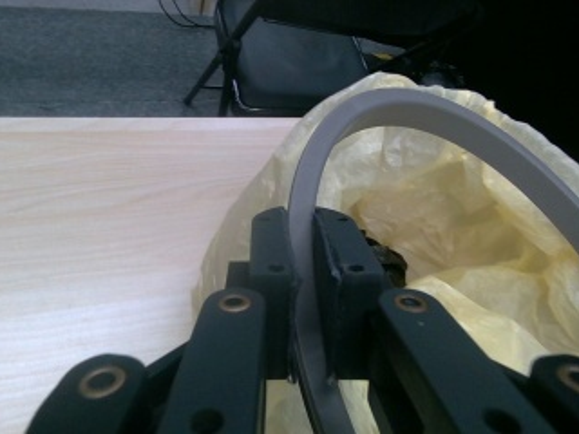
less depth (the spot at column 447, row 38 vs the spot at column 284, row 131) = spot at column 284, row 131
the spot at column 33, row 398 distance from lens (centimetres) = 30.1
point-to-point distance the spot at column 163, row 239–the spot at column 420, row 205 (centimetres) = 25.1
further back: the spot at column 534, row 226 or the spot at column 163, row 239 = spot at column 163, row 239
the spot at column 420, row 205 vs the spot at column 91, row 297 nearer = spot at column 420, row 205
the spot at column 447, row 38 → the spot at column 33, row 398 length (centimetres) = 95.8
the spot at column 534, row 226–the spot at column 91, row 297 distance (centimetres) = 35.2
